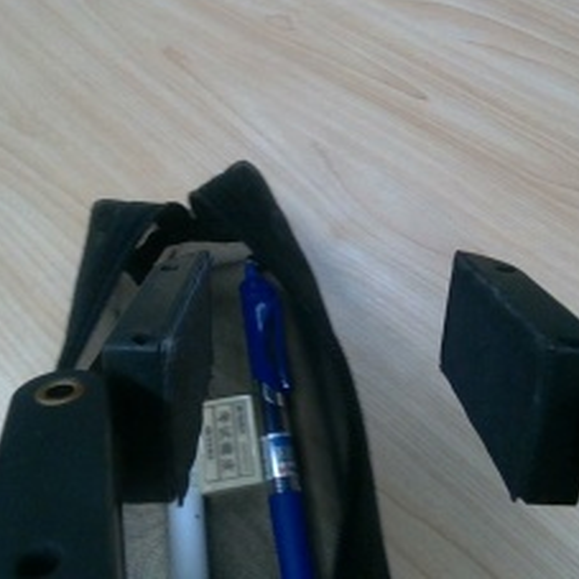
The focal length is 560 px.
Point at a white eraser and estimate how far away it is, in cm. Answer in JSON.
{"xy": [230, 447], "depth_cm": 21.0}
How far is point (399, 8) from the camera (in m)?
0.316
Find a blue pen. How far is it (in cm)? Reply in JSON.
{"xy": [271, 399], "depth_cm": 21.1}
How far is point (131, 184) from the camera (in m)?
0.278
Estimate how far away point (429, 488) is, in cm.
19.6
